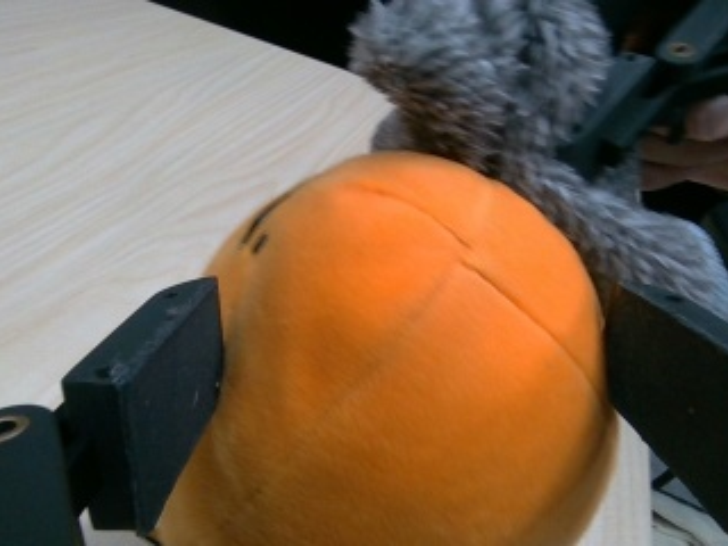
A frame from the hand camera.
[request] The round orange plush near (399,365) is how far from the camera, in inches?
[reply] It's 3.7 inches away.
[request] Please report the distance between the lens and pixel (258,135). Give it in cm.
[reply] I'd say 35.4 centimeters.
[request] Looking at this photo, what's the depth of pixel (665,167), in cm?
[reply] Estimated at 20.3 centimeters.
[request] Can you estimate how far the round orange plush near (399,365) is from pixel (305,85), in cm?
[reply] roughly 38.9 centimeters
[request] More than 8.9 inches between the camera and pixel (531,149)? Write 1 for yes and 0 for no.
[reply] 0
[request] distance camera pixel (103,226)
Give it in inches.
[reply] 10.1 inches or so.
